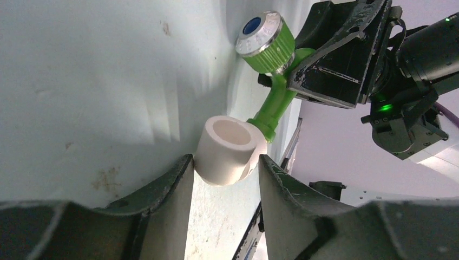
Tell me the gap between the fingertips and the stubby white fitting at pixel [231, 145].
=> 1.7 cm
